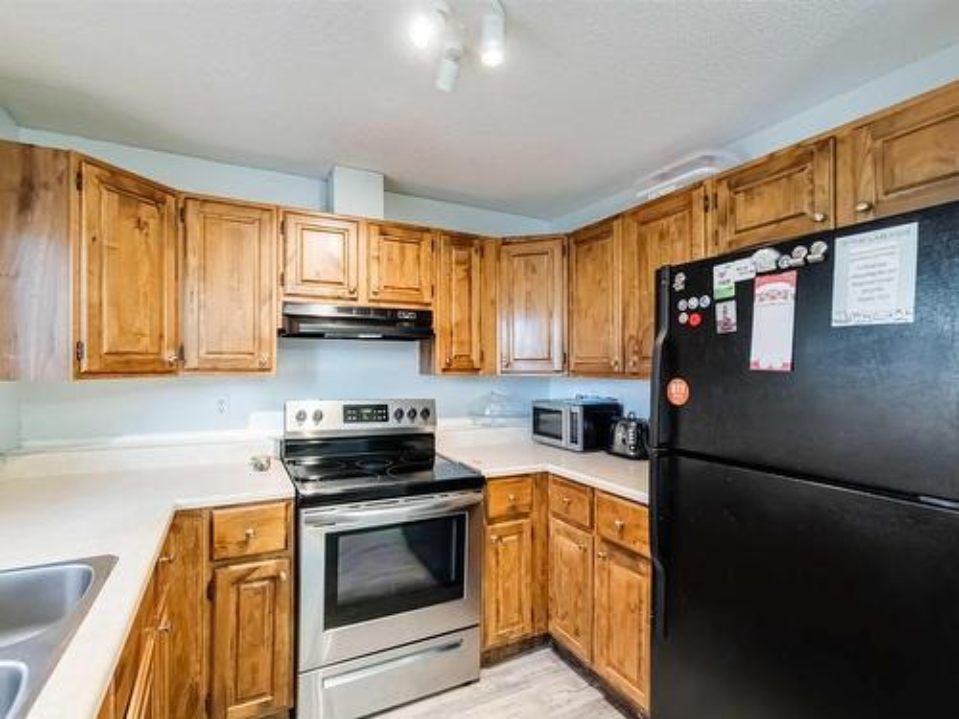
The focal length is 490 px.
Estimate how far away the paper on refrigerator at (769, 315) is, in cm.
118.8
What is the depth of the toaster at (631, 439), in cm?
242.4
